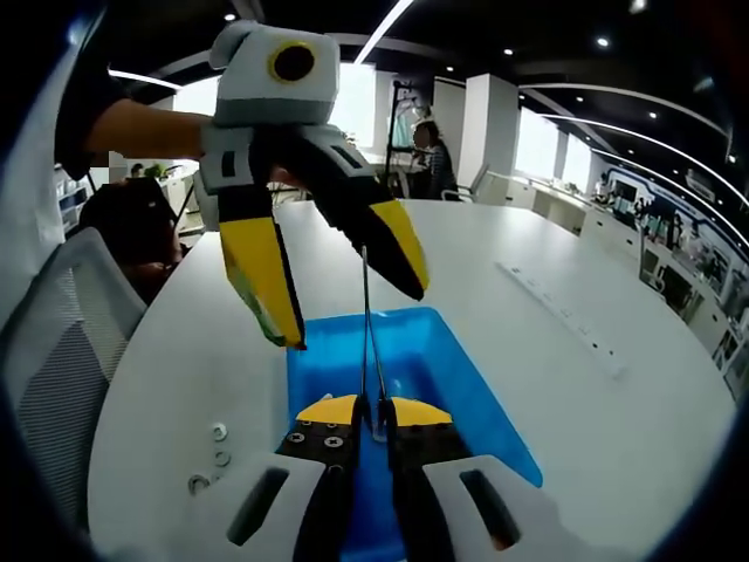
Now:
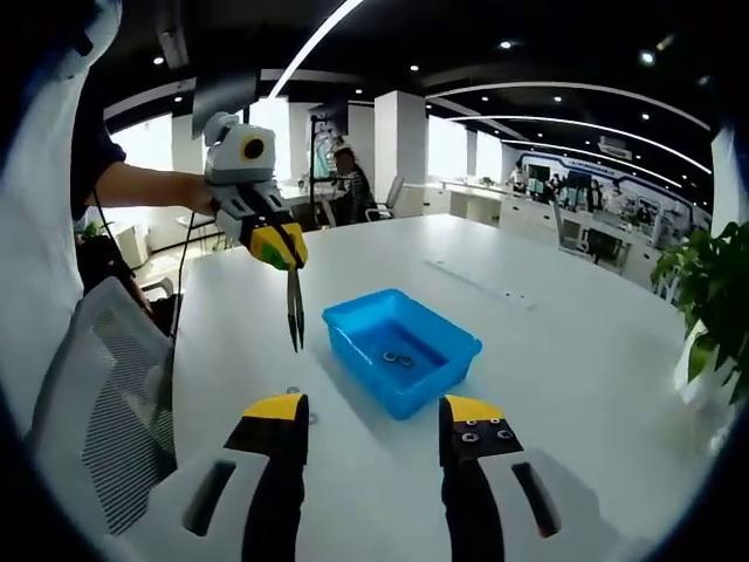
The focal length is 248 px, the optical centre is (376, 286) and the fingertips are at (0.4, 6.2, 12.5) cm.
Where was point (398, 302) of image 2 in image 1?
[433, 331]
